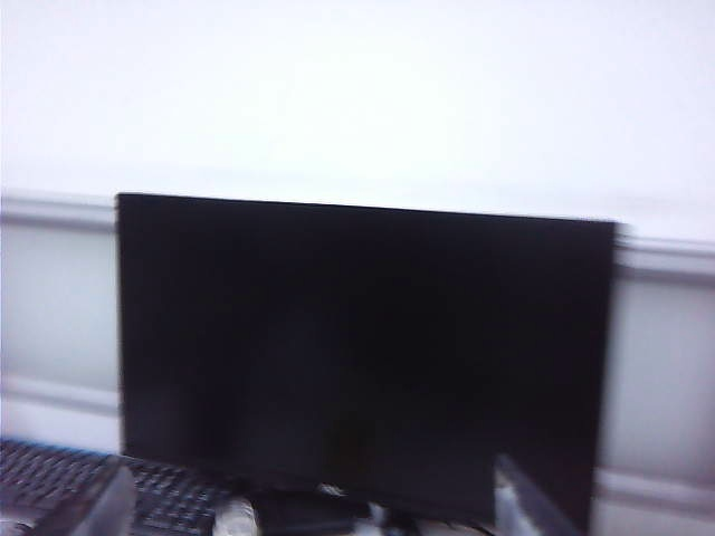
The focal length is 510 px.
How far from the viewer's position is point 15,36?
68.0cm

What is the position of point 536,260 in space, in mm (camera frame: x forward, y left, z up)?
(462, -157, 5)

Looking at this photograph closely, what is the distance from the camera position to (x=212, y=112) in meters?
0.643

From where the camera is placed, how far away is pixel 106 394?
0.734 metres

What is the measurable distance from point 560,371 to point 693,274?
227 mm

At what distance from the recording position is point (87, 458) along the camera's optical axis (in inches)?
27.97

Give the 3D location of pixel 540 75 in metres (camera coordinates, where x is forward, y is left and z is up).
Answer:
(0.565, -0.195, 0.211)

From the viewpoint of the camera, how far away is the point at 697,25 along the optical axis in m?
0.530

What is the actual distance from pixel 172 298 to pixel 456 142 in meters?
0.369

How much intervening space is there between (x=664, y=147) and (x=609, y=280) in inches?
8.04

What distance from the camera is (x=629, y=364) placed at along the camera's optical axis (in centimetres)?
59.5

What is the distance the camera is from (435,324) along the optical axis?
49.5 centimetres

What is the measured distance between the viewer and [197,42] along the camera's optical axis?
635 mm

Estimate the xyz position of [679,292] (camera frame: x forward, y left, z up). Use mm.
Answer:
(573, -355, -29)

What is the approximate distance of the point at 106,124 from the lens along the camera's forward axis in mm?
673

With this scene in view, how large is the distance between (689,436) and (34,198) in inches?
35.23

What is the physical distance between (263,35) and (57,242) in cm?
40.6

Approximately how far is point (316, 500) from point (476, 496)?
0.717 feet
